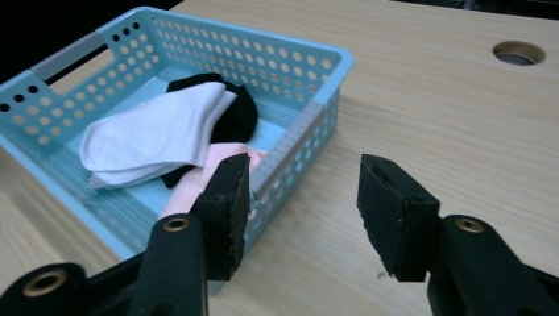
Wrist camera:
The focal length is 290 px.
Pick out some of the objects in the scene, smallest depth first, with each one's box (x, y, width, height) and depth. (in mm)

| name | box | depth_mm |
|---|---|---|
| pink sock | [160, 142, 106, 77] | 248 |
| white sock | [80, 82, 156, 106] | 267 |
| black sock | [161, 72, 97, 116] | 286 |
| blue plastic basket | [0, 7, 353, 252] | 306 |

